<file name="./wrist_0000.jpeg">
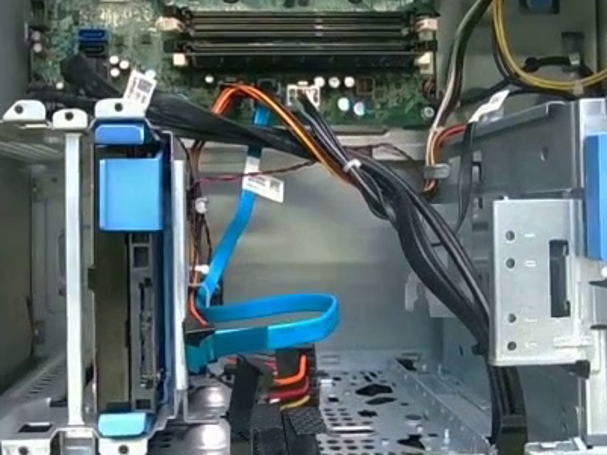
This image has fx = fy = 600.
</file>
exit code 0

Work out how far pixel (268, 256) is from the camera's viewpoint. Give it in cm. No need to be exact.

I'd estimate 38 cm.

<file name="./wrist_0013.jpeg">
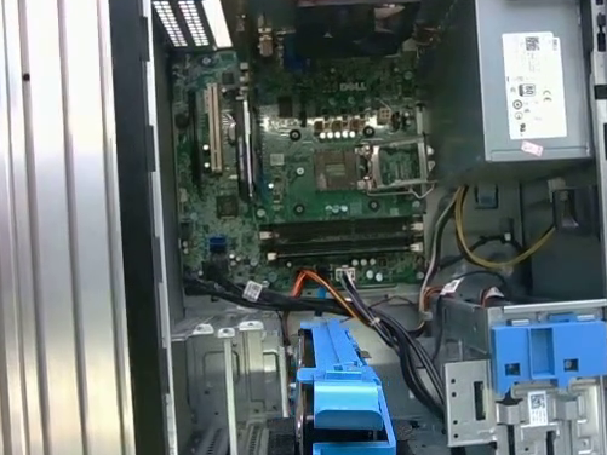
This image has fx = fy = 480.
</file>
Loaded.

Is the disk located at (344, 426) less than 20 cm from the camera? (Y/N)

Y

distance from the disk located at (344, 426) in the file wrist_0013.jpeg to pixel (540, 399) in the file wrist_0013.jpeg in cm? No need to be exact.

About 28 cm apart.

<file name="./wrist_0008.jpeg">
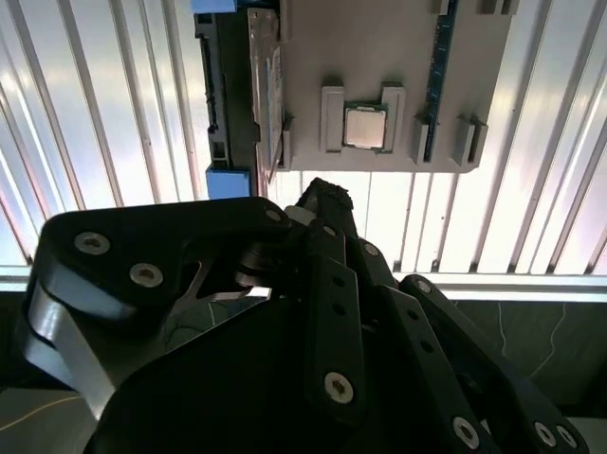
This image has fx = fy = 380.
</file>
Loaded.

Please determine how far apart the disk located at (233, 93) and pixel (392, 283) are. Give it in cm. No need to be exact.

Somewhere around 11 cm.

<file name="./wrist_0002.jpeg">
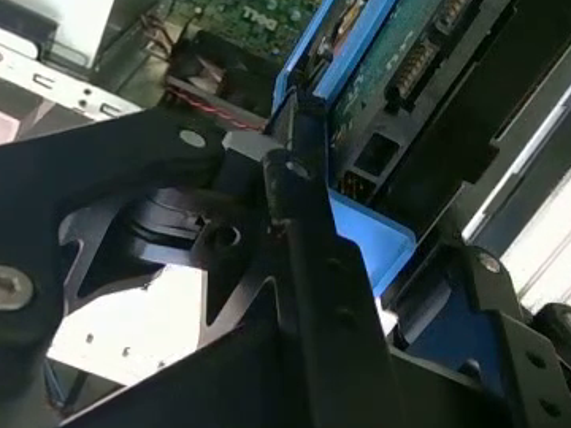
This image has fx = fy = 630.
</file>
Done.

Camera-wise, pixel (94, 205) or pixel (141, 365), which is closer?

Looks like pixel (94, 205).

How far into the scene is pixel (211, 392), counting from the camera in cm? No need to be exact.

Somewhere near 8 cm.

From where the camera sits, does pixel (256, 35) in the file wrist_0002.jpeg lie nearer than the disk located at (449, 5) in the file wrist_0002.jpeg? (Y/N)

N

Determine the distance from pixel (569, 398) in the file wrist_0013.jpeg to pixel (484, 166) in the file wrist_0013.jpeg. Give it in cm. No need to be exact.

They're about 18 cm apart.

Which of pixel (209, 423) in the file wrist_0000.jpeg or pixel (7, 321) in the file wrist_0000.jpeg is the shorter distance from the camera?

Pixel (209, 423) in the file wrist_0000.jpeg.

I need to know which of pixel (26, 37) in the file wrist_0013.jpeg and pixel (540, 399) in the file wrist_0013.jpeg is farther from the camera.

My answer is pixel (26, 37) in the file wrist_0013.jpeg.

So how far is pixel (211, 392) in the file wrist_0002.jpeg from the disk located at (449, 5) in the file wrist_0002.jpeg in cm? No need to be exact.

Approximately 9 cm.

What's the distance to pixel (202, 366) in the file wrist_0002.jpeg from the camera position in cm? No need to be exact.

Estimated at 8 cm.

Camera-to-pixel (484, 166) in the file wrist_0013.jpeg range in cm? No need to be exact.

Pixel (484, 166) in the file wrist_0013.jpeg sits about 37 cm away.

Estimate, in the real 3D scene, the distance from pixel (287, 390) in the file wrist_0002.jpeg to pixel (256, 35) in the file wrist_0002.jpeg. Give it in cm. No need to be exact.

Looks like 42 cm.

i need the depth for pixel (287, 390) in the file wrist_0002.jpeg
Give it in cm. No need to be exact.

8 cm or so.

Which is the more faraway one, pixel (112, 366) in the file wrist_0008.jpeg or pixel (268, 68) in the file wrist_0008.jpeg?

That would be pixel (268, 68) in the file wrist_0008.jpeg.

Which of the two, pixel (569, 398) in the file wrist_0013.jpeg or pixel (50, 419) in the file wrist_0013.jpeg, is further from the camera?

I'd go with pixel (50, 419) in the file wrist_0013.jpeg.

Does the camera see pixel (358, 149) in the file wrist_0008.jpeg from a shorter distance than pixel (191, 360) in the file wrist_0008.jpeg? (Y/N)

N

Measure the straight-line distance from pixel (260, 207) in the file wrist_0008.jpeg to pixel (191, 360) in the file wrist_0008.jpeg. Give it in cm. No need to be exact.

Roughly 6 cm in a straight line.

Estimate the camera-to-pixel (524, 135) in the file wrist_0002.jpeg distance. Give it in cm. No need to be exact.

Maybe 34 cm.

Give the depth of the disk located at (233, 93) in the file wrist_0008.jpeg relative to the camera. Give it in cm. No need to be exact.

I'd estimate 16 cm.

